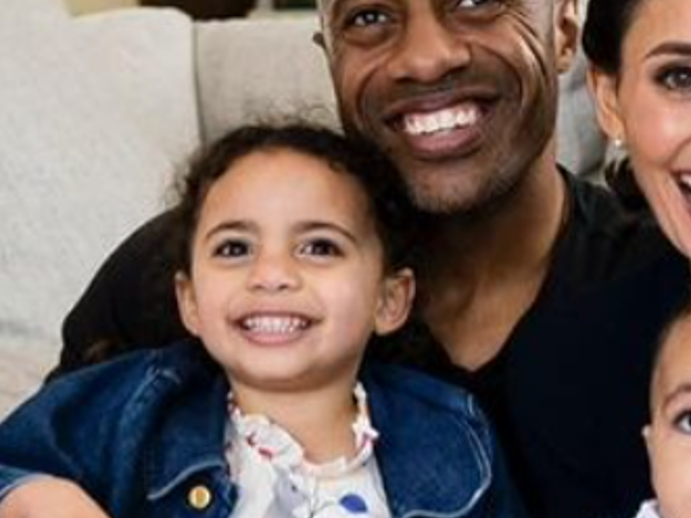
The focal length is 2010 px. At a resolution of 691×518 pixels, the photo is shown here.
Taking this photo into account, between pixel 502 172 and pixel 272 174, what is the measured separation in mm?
296

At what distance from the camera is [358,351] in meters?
1.59

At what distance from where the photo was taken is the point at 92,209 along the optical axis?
2503 mm

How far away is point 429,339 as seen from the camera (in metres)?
1.72

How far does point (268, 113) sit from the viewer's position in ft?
8.86

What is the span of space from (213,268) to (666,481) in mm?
447

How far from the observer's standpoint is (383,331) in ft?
5.42

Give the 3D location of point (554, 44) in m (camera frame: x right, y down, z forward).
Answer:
(0.20, -0.21, 1.93)

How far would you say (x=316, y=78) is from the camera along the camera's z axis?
9.29ft

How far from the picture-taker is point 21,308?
2.40 m

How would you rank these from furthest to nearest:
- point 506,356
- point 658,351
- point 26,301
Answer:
point 26,301
point 506,356
point 658,351

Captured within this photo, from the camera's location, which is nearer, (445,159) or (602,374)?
(602,374)

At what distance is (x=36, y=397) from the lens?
1616mm

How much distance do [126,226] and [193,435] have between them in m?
0.99

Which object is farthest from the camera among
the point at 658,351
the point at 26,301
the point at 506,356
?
the point at 26,301

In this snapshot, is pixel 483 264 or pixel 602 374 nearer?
pixel 602 374

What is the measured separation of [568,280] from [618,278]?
28cm

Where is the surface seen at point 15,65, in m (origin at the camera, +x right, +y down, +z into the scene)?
(-0.41, -0.24, 2.56)

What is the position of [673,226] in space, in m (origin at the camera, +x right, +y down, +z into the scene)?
(0.24, -0.02, 1.44)

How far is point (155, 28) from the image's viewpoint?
2.96 metres

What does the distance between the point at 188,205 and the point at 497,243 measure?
1.09ft

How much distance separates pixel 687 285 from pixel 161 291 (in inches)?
20.6
